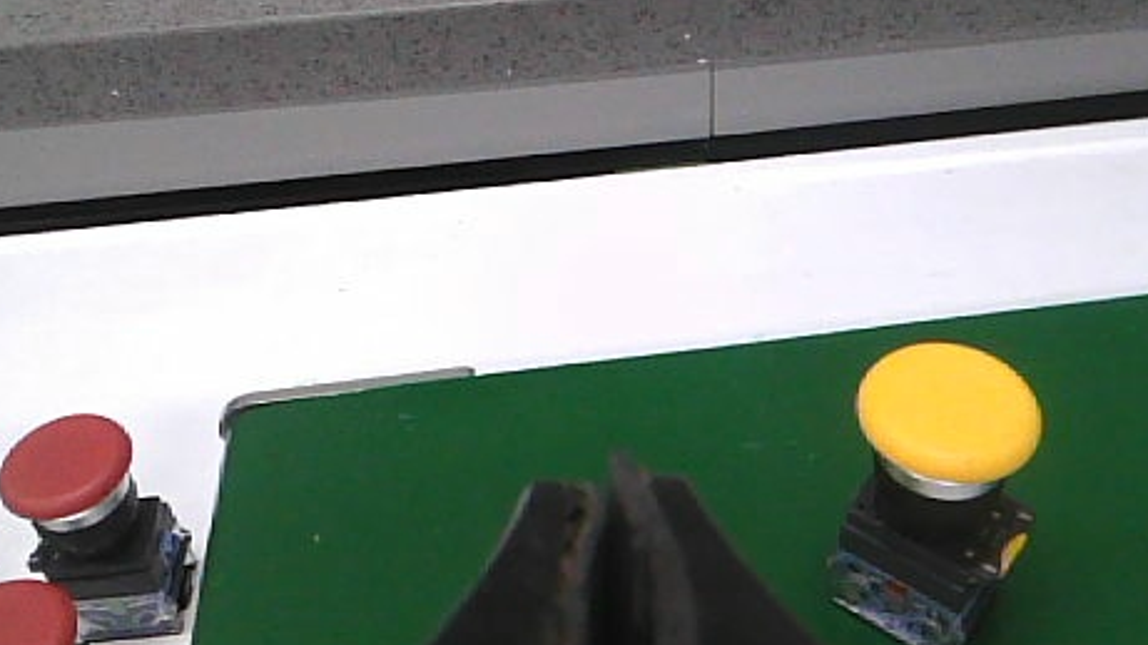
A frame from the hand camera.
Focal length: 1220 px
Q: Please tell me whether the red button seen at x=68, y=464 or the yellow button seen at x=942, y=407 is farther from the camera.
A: The red button.
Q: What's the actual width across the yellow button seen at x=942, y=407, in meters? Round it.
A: 0.04 meters.
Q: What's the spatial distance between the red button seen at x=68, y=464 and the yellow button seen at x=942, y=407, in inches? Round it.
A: 10 inches.
